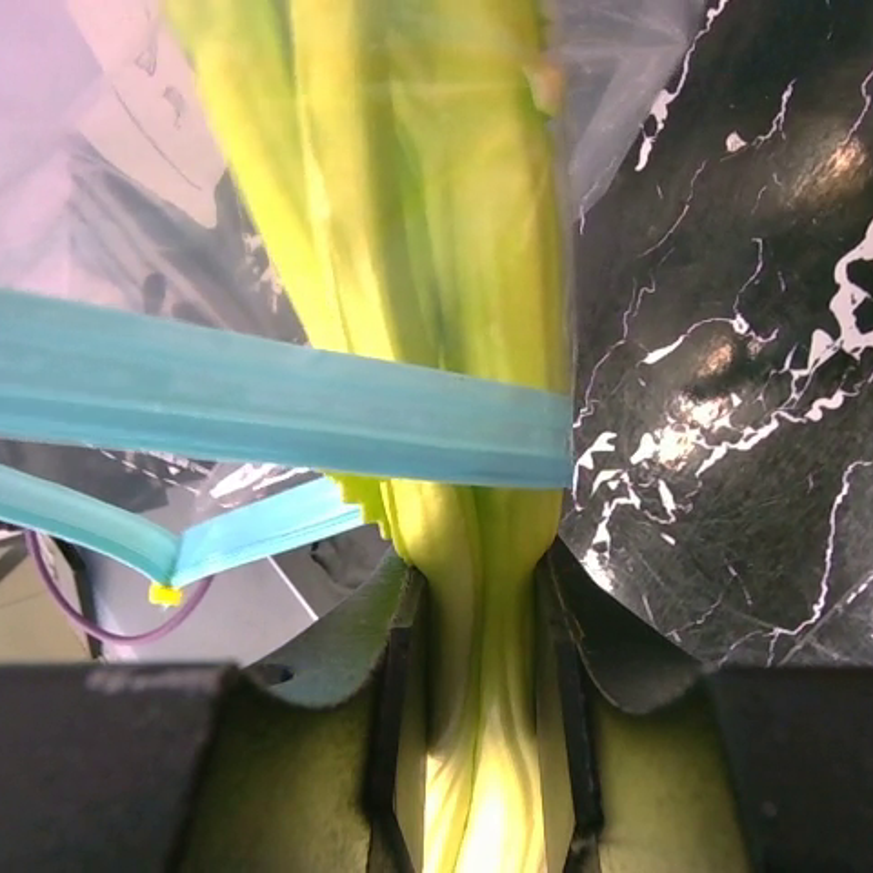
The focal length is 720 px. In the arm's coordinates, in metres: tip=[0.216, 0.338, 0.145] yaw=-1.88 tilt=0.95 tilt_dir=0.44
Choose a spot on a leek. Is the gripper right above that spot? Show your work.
Leek: at (382, 131)
Spot straight below the gripper: (755, 434)
Error right in the picture ≈ 0.012 m (as if seen from straight overhead; perspective puts the point's pixel left of the landing spot)
Error up in the picture ≈ 0.074 m
Picture right, in the arm's axes = (cos(yaw), sin(yaw)) = (cos(-1.88), sin(-1.88)) = (-0.304, -0.953)
Picture up, in the arm's axes = (-sin(yaw), cos(yaw)) = (0.953, -0.304)
Move = error right · picture right + error up · picture up = 0.012 · (-0.304, -0.953) + 0.074 · (0.953, -0.304) = (0.067, -0.034) m
Target = tip + move = (0.216, 0.338) + (0.067, -0.034) = (0.283, 0.304) m
Distance to move = √(0.067² + (-0.034)²) = 0.075 m
Lined up (within 0.02 m)? 0.075 ≥ 0.02, so no
